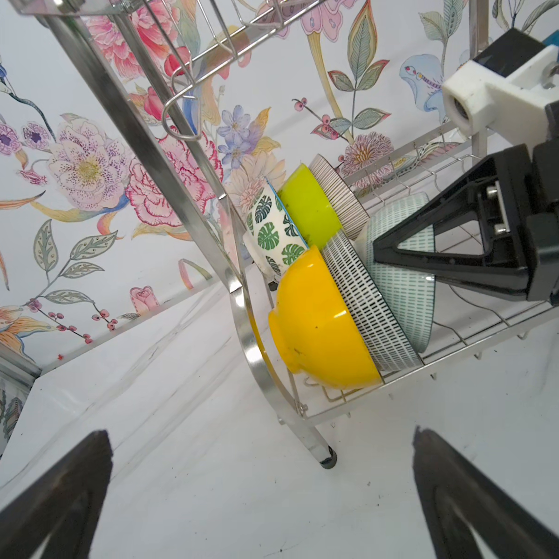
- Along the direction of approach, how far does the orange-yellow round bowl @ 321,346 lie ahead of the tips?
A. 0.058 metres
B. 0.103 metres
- B
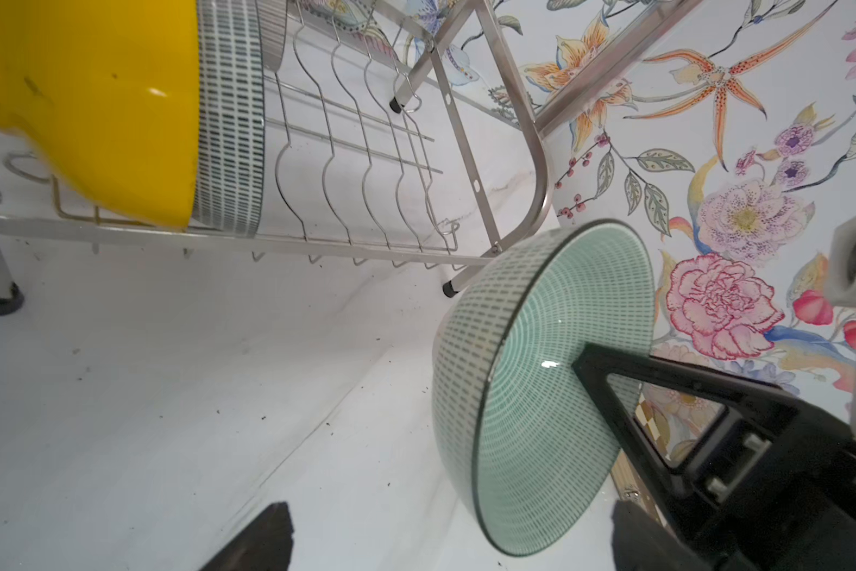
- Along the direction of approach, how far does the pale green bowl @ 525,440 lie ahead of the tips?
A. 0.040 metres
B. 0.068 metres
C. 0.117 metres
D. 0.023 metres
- B
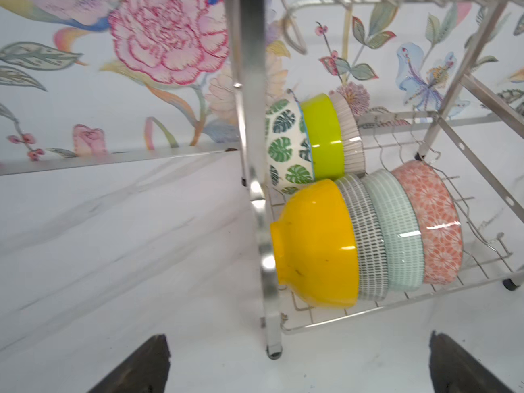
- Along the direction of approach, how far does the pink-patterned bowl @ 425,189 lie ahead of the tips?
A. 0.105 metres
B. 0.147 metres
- B
